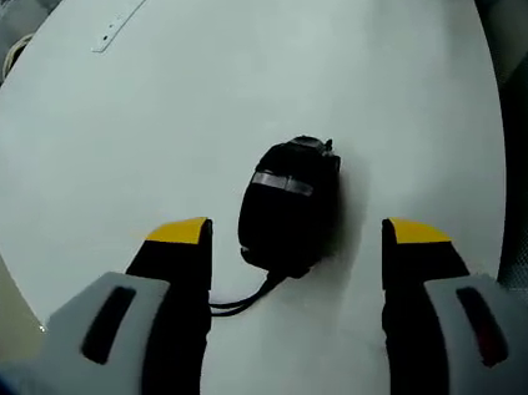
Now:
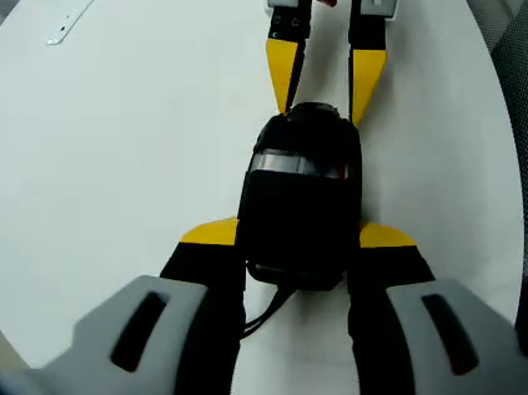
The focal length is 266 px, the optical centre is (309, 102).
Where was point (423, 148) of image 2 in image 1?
[415, 169]
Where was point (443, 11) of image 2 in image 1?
[459, 37]
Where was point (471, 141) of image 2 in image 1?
[462, 166]
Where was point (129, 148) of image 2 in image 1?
[170, 148]
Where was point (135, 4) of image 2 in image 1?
[177, 17]
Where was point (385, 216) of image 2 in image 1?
[371, 223]
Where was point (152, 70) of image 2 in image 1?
[192, 82]
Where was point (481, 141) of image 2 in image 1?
[472, 167]
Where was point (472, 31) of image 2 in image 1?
[485, 57]
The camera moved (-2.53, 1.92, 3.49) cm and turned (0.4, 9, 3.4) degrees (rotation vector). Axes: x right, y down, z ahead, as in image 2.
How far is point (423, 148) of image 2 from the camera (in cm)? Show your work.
In image 1: (415, 169)
Lens distortion: too large to triangulate
Depth ~ 18.0 cm
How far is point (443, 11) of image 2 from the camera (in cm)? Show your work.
In image 1: (459, 37)
Lens distortion: too large to triangulate
Depth ~ 26.8 cm
